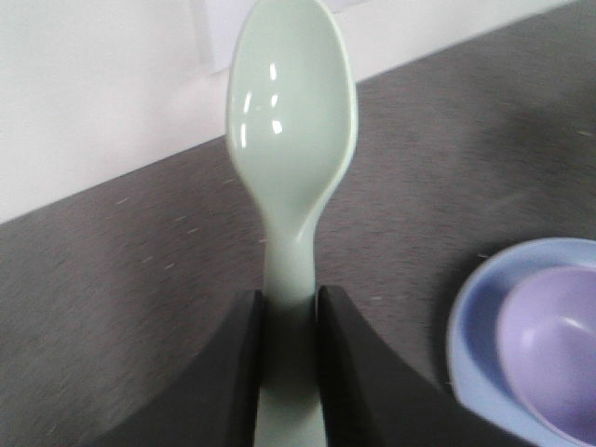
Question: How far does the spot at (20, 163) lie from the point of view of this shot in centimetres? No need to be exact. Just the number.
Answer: 47

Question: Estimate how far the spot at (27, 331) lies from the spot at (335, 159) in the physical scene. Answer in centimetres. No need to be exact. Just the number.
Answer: 41

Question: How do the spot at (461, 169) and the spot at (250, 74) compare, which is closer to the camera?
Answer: spot at (250, 74)

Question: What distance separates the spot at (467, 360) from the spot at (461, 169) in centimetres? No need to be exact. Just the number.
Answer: 21

